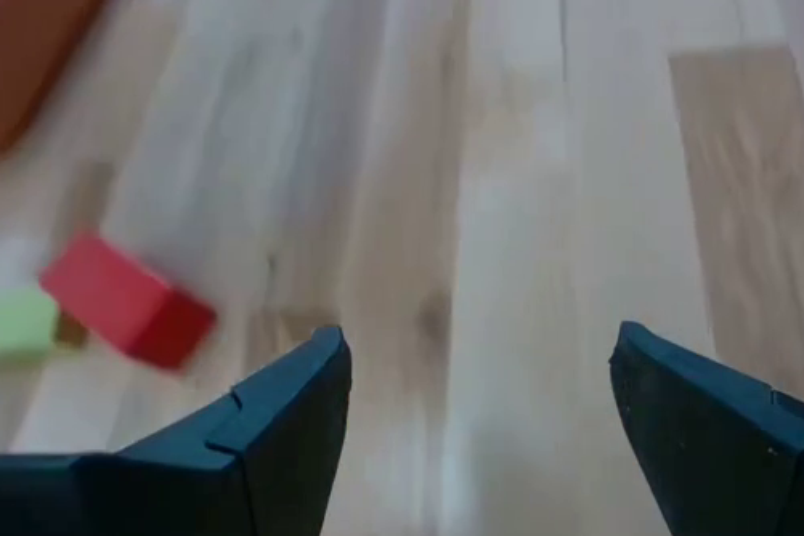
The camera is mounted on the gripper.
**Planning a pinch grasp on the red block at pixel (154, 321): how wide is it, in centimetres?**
2.8 centimetres.

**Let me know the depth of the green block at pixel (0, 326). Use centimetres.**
22.1 centimetres.

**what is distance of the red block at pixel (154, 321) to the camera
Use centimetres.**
18.9 centimetres.

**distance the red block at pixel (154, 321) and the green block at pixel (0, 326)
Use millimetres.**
91 millimetres.

